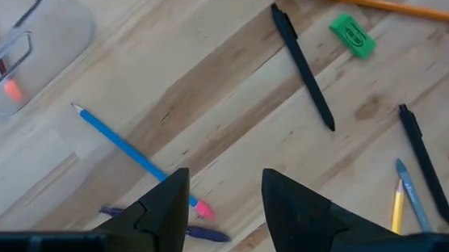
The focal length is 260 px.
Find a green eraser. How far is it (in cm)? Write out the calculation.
Position in the image: (350, 32)
Endpoints: (336, 19), (370, 53)
Span in pixels = √((370 − 336)² + (53 − 19)²) = 48 px
True span ≈ 5.1 cm
Depth = focal length × true span ÷ span in pixels = 260 × 5.1 ÷ 48 = 27.6 cm
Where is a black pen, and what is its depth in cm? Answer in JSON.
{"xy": [282, 21], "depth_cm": 26.9}
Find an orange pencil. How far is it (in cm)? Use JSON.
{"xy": [417, 11], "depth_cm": 27.5}
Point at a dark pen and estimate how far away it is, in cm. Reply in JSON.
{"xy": [198, 232], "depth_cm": 28.1}
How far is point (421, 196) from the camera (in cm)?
29.1
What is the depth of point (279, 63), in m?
0.28
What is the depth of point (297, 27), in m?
0.28
